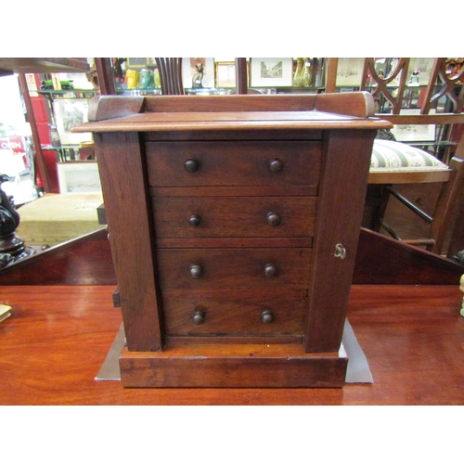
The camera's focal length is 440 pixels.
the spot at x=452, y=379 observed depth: 26.1 in
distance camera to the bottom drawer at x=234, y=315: 24.9 in
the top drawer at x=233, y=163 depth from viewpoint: 21.8 in
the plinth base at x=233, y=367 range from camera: 24.7 in
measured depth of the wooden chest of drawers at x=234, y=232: 23.1 in
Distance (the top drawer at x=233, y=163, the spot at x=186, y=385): 13.0 in
